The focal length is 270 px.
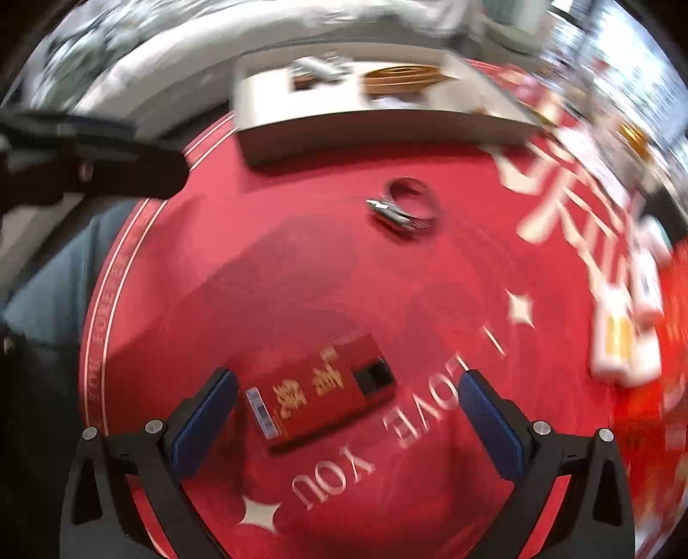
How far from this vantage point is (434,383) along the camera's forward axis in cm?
12.3

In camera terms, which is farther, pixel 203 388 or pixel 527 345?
pixel 527 345

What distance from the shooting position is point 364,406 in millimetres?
108

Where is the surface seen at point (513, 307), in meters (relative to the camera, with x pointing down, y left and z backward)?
(0.008, -0.102, -0.141)

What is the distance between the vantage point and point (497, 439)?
70 mm

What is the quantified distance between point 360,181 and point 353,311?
0.287 feet

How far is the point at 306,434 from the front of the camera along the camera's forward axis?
103 millimetres

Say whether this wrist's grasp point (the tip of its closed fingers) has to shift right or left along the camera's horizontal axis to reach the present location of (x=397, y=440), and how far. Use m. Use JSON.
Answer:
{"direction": "right", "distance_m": 0.023}

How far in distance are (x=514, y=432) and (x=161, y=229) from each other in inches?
8.40

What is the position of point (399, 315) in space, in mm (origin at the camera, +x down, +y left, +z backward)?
(11, -27, -134)

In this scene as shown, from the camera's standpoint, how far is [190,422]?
0.068 m

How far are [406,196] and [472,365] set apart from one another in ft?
0.364

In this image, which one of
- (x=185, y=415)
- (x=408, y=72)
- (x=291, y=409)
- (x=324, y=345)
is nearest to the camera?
(x=185, y=415)

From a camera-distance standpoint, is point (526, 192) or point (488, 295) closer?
point (488, 295)

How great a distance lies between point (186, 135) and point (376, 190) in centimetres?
103.8

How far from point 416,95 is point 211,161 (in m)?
0.179

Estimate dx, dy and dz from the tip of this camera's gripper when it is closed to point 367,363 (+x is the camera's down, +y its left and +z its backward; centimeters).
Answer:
(-0.6, -0.8, 1.5)

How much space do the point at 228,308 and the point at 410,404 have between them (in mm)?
104

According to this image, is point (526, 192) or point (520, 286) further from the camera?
point (526, 192)

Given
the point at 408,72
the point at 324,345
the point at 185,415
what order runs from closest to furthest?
the point at 185,415, the point at 324,345, the point at 408,72

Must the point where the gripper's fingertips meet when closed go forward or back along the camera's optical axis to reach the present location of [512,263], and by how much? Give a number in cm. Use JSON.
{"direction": "forward", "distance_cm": 2.2}

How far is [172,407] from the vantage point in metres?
0.109

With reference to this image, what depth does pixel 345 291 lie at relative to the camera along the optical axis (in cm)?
13.7

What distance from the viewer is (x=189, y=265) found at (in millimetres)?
136

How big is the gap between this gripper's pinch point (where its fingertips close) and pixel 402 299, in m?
0.044

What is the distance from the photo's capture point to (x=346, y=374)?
0.112 metres

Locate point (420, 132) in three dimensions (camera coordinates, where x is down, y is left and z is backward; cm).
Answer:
(-12.6, -5.8, -17.4)
